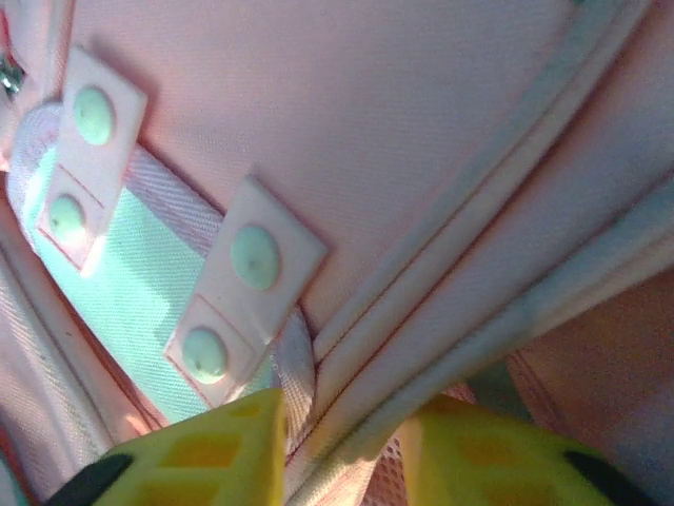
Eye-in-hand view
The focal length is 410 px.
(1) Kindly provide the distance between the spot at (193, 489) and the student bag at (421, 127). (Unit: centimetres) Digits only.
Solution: 6.7
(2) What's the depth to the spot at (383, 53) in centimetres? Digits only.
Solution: 7.1
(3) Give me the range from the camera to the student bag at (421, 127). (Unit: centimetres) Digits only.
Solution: 7.1
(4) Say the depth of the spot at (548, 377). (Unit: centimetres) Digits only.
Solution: 7.8
